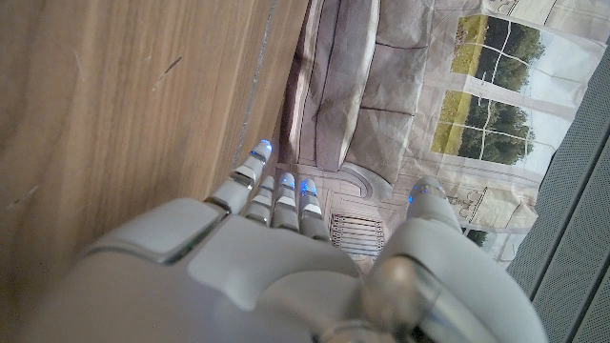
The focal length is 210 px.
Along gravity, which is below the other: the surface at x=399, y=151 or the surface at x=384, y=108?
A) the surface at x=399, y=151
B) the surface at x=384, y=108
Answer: B
